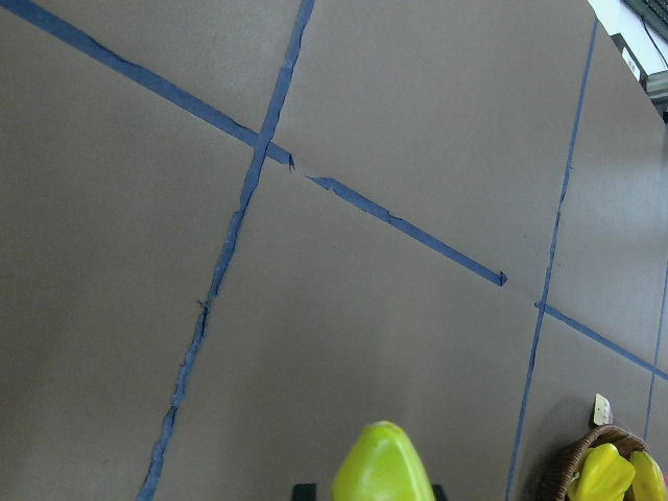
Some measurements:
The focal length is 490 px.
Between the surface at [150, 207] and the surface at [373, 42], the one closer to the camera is the surface at [150, 207].
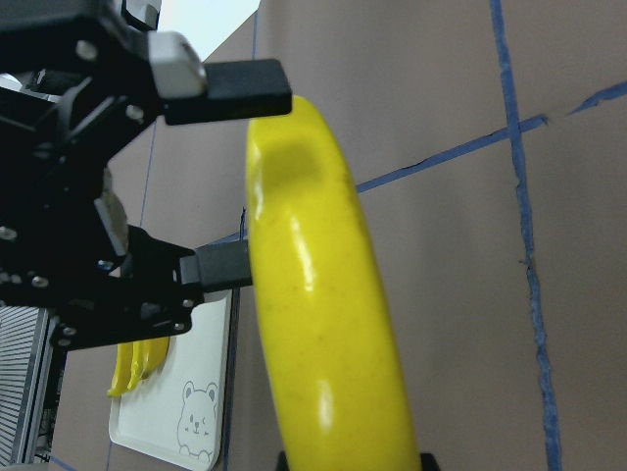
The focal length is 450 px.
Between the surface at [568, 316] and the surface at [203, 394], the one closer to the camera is the surface at [568, 316].
